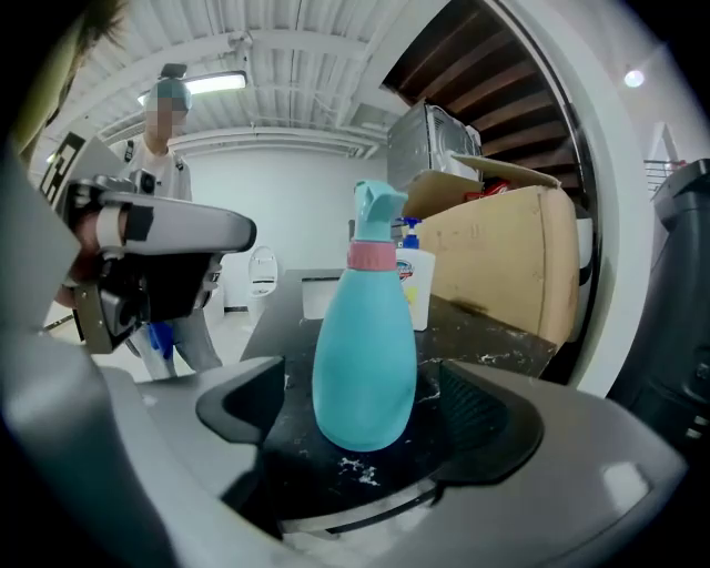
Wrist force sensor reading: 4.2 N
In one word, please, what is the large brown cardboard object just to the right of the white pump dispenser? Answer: Box
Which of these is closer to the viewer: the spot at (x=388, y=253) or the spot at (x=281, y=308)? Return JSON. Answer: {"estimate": "spot at (x=388, y=253)"}
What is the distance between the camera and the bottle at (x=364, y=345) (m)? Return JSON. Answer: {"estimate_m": 0.091}
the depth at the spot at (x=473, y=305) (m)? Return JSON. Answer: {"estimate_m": 0.384}
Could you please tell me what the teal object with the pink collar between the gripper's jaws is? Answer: A spray bottle
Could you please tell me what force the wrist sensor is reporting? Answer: 4.2 N
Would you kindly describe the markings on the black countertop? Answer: It has scattered white patches and specks on its black surface.
